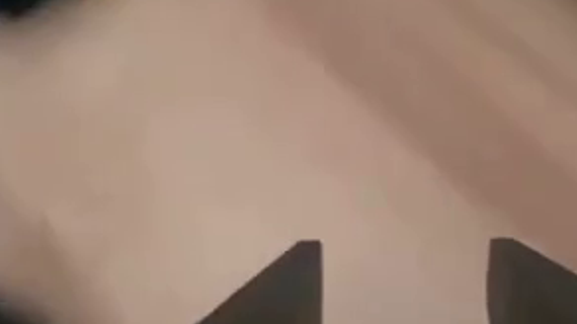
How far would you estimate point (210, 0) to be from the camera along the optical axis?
0.248 metres

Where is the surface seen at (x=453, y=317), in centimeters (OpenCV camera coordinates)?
(5.0, 4.6, 18.7)

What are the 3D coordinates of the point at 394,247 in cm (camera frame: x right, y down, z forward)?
(3.4, 2.7, 19.9)

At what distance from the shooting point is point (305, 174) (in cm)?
21.4

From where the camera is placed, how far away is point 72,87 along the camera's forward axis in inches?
9.73

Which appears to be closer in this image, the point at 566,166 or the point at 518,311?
the point at 518,311

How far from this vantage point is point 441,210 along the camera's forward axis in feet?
0.654

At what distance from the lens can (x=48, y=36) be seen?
0.259 meters

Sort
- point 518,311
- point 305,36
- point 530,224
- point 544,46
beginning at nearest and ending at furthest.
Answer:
point 518,311 → point 530,224 → point 544,46 → point 305,36

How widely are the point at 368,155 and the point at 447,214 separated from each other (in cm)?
3.3

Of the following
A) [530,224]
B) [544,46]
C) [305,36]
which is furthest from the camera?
[305,36]

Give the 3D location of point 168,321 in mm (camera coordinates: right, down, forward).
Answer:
(-37, 50, 206)

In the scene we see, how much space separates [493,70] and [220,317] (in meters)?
0.166

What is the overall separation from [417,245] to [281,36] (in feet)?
0.304

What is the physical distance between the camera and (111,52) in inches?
9.82

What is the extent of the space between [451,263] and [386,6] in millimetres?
97

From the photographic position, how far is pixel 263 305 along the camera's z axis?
0.256ft

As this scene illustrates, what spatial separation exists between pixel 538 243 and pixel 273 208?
0.085 m

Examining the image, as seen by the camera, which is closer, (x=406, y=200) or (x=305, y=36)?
(x=406, y=200)

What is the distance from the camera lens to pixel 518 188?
196mm

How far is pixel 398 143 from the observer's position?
21.1 centimetres

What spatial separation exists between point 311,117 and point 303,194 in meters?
0.028

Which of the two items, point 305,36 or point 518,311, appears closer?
point 518,311
